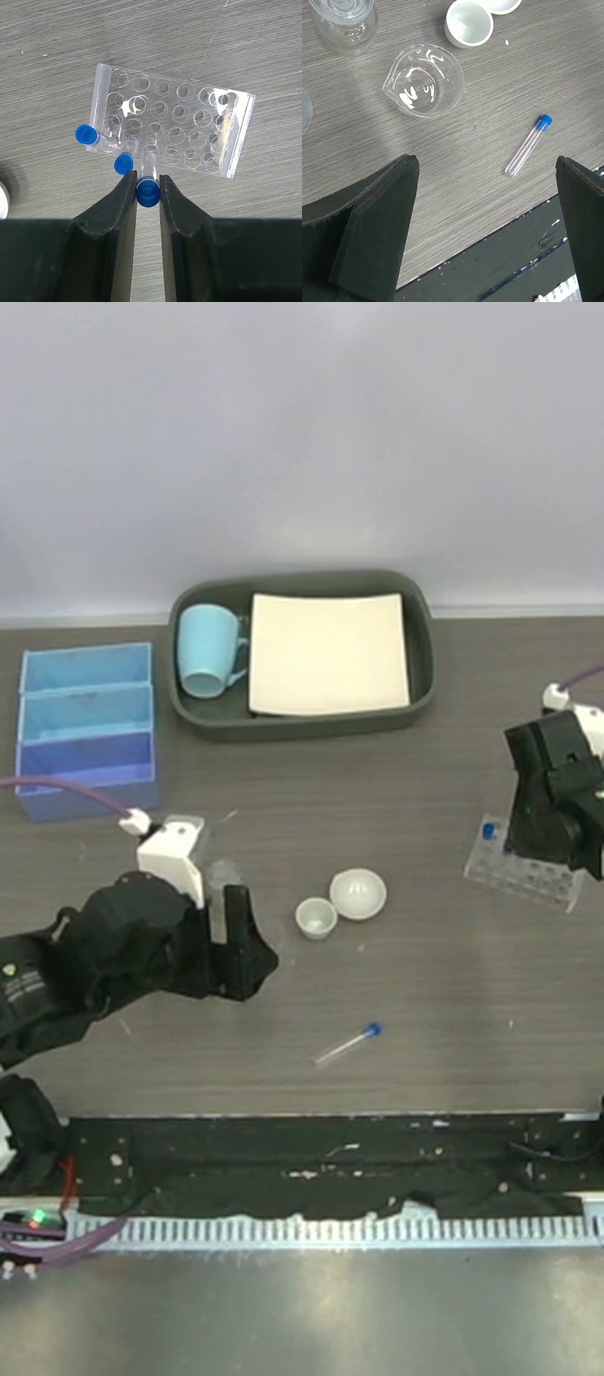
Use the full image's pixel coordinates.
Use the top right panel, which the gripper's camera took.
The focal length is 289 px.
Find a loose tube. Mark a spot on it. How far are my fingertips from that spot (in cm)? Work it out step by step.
Where the fingertips would meet: pixel (486, 162), depth ≈ 14.9 cm
Loose tube: pixel (527, 146), depth ≈ 33.2 cm
Ahead = object depth - fingertip depth = 33.2 - 14.9 = 18.3 cm
Right of the fingertips ≈ 4.3 cm
Down from the fingertips ≈ 0.3 cm
Distance = √(ahead² + right² + down²) = √(18.3² + 4.3² + 0.3²) = 18.8 cm
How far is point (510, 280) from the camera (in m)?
0.33
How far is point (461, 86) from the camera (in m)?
0.30
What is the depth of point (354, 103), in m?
0.26
